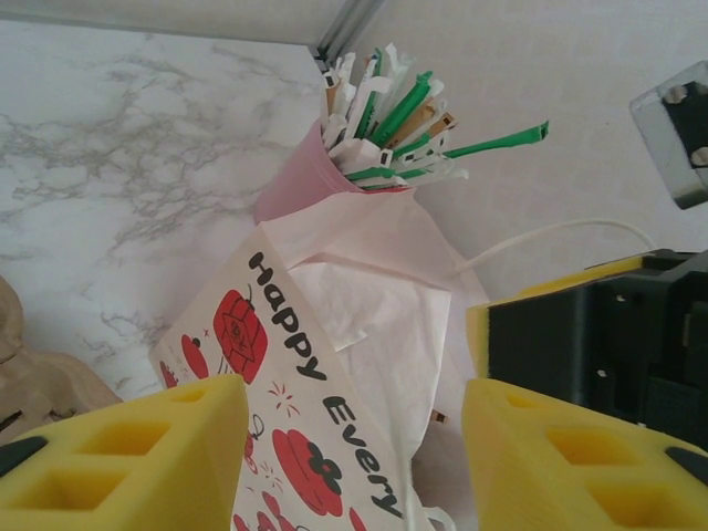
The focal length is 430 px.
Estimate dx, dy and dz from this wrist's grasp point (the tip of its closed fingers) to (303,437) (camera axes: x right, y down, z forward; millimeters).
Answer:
(-27, 64, 138)

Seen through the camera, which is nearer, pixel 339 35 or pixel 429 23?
pixel 429 23

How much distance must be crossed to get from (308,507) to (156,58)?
20.56 inches

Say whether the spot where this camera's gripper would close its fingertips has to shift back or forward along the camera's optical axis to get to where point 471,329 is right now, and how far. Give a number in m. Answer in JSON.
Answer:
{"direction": "forward", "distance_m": 0.076}

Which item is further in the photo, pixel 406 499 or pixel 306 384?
pixel 306 384

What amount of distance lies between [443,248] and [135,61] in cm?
45.3

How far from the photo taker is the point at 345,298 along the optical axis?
12.83 inches

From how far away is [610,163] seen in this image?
495mm

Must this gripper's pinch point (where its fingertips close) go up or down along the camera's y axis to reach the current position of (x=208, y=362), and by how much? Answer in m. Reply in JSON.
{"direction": "down", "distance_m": 0.037}

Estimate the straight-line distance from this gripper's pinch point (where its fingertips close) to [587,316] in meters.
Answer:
0.083

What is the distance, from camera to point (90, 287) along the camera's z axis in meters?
0.385

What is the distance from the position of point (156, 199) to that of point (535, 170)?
459 millimetres

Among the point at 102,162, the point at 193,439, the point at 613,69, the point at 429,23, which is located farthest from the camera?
the point at 429,23

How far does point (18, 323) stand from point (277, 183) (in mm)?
265

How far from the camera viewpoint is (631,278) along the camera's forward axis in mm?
128

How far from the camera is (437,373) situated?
0.974 ft

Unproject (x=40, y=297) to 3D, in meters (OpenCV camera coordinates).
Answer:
(-0.263, 0.028, 0.361)

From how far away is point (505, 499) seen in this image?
71 mm

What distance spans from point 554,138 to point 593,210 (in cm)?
10.0

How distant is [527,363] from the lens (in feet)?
0.492

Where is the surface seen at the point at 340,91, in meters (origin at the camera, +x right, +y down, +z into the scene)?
(-0.011, -0.150, 0.376)

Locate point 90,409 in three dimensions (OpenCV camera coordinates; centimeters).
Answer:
(-18.3, 10.2, 29.9)

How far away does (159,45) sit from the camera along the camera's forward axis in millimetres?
534

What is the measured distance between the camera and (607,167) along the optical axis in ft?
1.633

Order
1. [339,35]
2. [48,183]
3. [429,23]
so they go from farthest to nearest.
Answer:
[339,35] → [429,23] → [48,183]

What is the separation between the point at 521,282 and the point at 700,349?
20.57 inches

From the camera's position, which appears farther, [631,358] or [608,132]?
[608,132]
